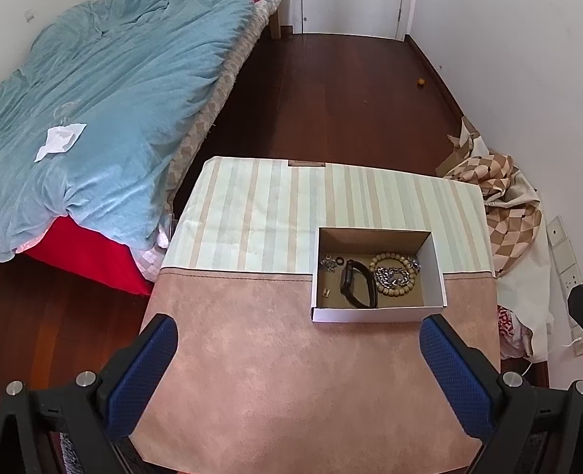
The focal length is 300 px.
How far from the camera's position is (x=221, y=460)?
12.16 inches

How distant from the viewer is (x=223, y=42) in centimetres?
75.9

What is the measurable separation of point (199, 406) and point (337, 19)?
255.2cm

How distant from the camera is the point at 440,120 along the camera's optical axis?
1372 millimetres

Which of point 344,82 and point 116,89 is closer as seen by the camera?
point 116,89

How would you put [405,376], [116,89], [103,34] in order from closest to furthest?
[405,376] < [116,89] < [103,34]

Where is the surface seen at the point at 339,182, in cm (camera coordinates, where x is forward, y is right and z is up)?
(55.2, 9.2, 10.3)

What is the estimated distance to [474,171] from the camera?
2.577 feet

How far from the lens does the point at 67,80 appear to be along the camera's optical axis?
2.309ft

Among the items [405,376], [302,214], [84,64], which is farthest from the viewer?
[84,64]

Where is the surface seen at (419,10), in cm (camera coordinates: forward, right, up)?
(157.8, 95.3, 169.1)

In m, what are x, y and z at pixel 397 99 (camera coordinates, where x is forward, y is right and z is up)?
(1.466, 0.598, 0.775)

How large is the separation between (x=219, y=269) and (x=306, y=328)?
0.167 metres

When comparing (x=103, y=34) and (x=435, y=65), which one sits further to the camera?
(x=435, y=65)

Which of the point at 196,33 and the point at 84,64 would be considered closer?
the point at 196,33

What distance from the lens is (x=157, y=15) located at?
109.0cm

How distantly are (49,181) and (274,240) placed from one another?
432 mm

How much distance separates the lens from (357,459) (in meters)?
0.307

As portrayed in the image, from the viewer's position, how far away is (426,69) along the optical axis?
1.673m

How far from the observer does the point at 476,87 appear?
3.595 feet

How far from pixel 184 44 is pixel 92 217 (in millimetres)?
580

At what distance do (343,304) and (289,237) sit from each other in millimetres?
143
